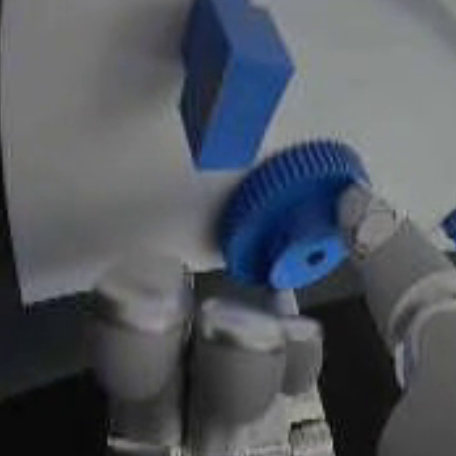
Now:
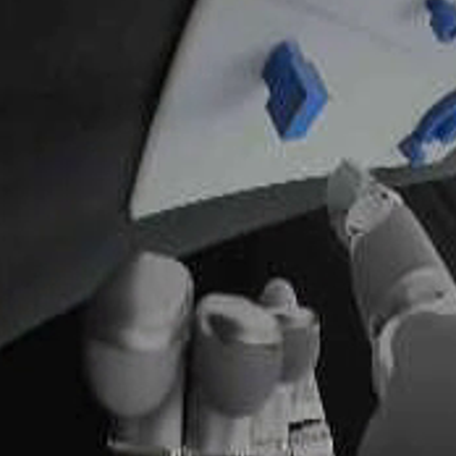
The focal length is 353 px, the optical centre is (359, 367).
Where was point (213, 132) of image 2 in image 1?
[122, 167]
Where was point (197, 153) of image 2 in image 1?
[104, 203]
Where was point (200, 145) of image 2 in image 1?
[105, 189]
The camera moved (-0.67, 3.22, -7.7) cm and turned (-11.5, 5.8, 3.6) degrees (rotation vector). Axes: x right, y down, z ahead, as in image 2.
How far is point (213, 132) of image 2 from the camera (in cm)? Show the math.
Same point in image 1: (122, 167)
Lens distortion: too large to triangulate
Depth by eye: about 13.5 cm
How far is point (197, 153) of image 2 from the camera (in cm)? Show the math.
Same point in image 1: (104, 203)
Lens distortion: too large to triangulate
Depth by eye: about 14.0 cm
